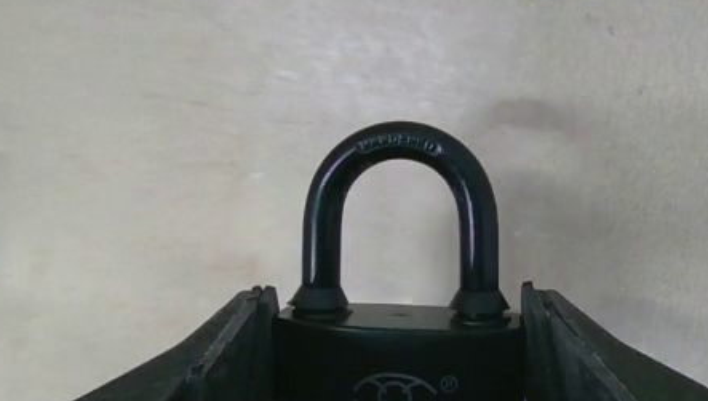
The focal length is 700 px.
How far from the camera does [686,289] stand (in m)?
0.18

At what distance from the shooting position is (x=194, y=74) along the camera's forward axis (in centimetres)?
22.6

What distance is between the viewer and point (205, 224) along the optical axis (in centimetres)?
23.7

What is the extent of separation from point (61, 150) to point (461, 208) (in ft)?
0.55

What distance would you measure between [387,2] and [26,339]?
0.19 metres

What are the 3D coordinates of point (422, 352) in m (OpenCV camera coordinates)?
(0.012, 0.027, 0.124)

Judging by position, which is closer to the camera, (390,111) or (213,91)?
(390,111)

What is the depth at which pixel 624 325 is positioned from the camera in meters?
0.19

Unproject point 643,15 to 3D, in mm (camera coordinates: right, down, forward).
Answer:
(76, -48, 173)

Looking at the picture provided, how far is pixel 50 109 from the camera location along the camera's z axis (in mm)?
250

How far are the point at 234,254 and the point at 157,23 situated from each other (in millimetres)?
79

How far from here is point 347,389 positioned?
127 mm

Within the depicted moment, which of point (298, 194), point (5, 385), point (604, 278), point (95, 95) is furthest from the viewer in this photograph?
point (5, 385)

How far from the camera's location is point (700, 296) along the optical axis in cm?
18.3

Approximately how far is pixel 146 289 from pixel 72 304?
0.03 m

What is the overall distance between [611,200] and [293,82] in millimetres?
100

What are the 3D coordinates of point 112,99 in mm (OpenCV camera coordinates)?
(-81, -34, 240)

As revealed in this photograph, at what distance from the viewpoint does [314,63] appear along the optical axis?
210mm

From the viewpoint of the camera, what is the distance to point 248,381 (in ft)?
0.38

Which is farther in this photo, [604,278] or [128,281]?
[128,281]

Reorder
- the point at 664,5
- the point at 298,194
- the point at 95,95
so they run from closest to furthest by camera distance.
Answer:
the point at 664,5, the point at 298,194, the point at 95,95

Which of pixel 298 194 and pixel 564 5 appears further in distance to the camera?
pixel 298 194

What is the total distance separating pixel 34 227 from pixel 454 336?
0.19 meters
